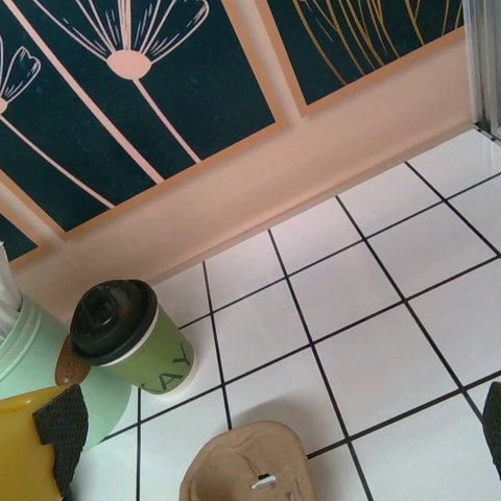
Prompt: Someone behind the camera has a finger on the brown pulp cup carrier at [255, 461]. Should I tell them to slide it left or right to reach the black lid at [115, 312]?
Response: left

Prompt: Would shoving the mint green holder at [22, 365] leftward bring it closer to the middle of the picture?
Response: no

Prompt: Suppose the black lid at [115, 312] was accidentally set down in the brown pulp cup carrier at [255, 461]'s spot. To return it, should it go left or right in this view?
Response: left

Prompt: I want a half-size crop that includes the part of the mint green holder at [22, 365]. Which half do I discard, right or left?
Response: right

